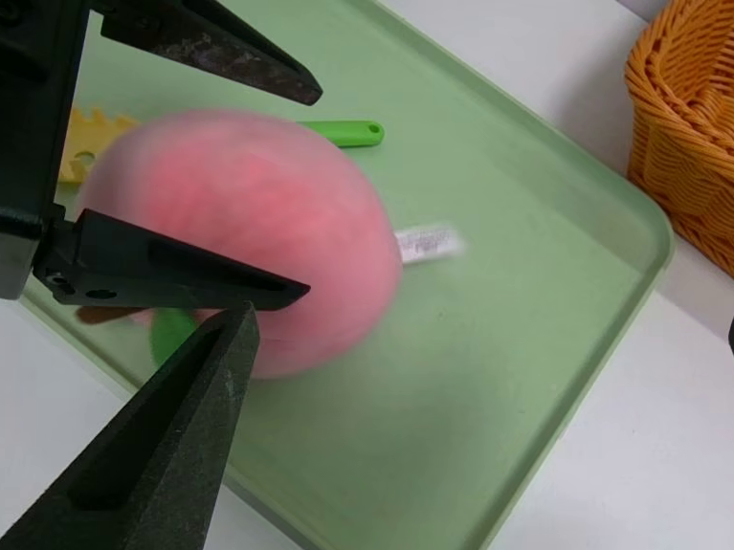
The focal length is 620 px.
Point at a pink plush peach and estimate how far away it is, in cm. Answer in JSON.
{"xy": [223, 178], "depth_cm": 20.8}
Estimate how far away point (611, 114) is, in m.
0.406
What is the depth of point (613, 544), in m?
0.286
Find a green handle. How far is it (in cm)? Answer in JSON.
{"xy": [350, 132], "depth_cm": 33.3}
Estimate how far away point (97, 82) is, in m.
0.324
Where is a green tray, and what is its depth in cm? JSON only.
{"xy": [392, 443], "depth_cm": 28.1}
